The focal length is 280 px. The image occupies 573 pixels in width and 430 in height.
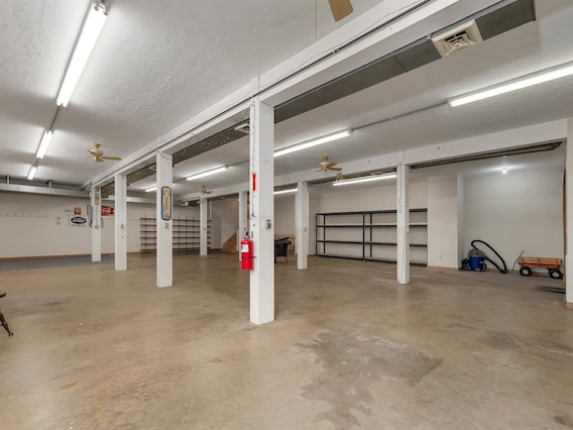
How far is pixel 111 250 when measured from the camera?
14.0 meters

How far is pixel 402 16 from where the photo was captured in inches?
88.8

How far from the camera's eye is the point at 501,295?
17.5 ft

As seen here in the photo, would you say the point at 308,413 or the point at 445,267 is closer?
the point at 308,413

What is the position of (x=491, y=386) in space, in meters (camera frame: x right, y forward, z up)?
(1.64, 2.20, -1.36)

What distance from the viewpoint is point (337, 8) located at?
163 cm

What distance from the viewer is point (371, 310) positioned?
425 cm

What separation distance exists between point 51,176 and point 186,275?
7.04 m

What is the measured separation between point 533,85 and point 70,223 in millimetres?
15930

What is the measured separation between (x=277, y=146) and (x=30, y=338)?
5.03 m

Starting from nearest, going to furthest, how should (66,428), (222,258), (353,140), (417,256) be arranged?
(66,428)
(353,140)
(417,256)
(222,258)

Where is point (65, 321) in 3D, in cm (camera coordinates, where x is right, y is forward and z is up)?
(-293, 376, -141)

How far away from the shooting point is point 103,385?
2.22 m

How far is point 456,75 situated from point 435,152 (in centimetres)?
301

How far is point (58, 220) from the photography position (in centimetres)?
1237

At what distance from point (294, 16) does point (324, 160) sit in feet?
14.8

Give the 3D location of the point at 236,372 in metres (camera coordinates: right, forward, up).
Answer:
(-0.42, 2.39, -1.34)

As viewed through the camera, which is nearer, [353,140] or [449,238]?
[353,140]

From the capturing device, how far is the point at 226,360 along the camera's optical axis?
8.57 ft

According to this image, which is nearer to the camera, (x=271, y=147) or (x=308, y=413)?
(x=308, y=413)

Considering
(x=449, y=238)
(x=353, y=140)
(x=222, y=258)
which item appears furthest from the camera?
(x=222, y=258)

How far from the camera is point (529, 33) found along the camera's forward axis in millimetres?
2646

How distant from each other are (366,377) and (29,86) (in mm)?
5340
